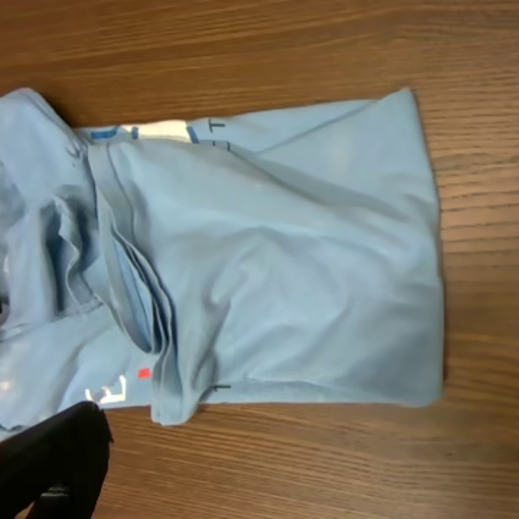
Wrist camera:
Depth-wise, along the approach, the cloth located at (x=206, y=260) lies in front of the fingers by 0.24 m.
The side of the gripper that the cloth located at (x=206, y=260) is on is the left.
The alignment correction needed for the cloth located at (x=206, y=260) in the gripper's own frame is 0.09 m to the left and 0.08 m down.
